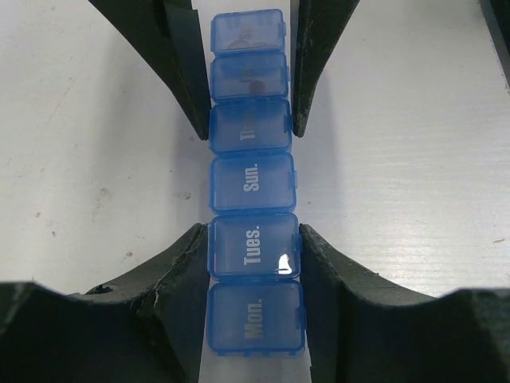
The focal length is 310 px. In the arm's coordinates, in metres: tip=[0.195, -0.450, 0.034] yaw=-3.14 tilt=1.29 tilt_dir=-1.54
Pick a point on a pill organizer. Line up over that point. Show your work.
Pill organizer: at (256, 319)
Where the gripper would land: (255, 232)
Offset right in the picture: about 0.002 m
Offset up in the picture: about -0.039 m
Picture right, in the arm's axes = (cos(yaw), sin(yaw)) = (cos(-3.14), sin(-3.14)) = (-1.000, -0.002)
Picture up, in the arm's axes = (-sin(yaw), cos(yaw)) = (0.002, -1.000)
Move = offset right * picture right + offset up * picture up = 0.002 * (-1.000, -0.002) + (-0.039) * (0.002, -1.000) = (-0.002, 0.039) m
Target = tip + move = (0.195, -0.450) + (-0.002, 0.039) = (0.193, -0.411) m
Length of the move = sqrt((-0.002)^2 + 0.039^2) = 0.039 m
Lined up before moving (within 0.02 m)? 0.039 >= 0.02, so no
